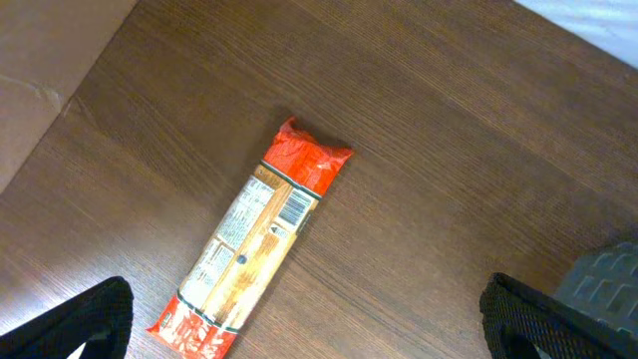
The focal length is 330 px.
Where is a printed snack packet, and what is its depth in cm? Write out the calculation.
Location: (202, 318)
Edge pixels: (220, 222), (280, 262)
Size in the image = √((280 − 220)² + (262 − 222)²) = 72 px
Real size ≈ 8.2 cm
Distance = focal length × real size ÷ size in the image = 330 × 8.2 ÷ 72 = 37.6 cm
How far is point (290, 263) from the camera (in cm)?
38.8
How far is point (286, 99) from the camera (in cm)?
40.6
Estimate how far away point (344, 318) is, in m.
0.38
